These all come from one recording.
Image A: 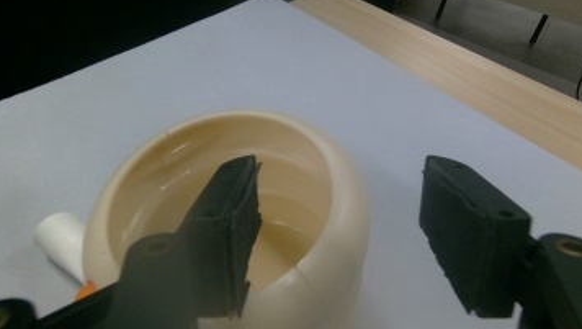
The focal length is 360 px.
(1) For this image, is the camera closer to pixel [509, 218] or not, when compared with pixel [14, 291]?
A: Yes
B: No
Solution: A
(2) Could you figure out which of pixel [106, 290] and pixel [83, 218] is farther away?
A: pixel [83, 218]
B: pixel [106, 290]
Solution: A
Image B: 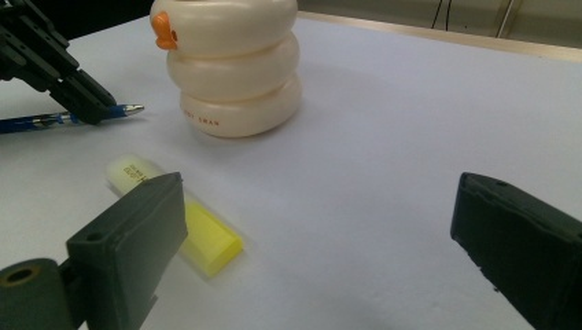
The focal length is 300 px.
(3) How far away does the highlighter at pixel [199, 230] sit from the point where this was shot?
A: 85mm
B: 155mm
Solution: B
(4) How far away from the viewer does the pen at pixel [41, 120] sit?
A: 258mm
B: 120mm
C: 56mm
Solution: A
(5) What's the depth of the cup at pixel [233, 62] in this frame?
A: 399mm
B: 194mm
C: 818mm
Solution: B
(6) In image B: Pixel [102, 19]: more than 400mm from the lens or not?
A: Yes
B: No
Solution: A
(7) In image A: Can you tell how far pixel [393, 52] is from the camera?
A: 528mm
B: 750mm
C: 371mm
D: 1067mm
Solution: C
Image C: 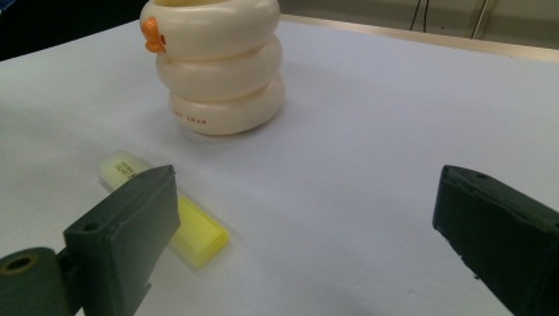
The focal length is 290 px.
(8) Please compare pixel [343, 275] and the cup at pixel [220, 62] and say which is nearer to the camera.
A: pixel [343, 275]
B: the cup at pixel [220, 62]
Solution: A
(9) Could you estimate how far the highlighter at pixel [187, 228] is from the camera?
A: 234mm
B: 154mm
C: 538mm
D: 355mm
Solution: B
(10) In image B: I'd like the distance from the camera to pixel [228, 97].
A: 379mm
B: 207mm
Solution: B
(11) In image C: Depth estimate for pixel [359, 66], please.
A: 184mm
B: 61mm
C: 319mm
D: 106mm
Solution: C
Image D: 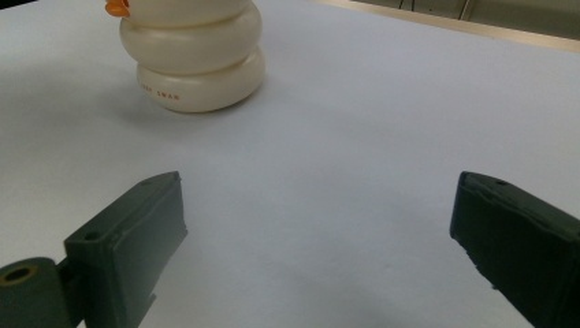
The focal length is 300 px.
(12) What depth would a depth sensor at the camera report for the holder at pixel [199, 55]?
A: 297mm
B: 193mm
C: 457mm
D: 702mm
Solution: B
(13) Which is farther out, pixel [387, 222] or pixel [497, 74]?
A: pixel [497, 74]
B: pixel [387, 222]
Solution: A
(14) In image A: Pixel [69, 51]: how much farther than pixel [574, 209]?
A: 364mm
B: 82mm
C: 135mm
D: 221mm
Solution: A
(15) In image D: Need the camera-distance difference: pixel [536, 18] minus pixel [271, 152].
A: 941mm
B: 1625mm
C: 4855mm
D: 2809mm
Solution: A
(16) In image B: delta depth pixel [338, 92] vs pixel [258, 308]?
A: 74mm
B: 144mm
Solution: B
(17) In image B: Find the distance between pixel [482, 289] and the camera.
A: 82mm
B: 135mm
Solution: B
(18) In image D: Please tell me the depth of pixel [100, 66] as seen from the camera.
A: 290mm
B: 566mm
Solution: A
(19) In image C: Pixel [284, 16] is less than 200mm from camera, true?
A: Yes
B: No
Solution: B
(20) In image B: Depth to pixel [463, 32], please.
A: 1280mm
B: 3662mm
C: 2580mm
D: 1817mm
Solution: A
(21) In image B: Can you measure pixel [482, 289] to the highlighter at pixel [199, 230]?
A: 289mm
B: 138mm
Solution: B
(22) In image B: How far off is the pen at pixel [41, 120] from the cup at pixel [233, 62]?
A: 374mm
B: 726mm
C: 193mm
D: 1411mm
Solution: C
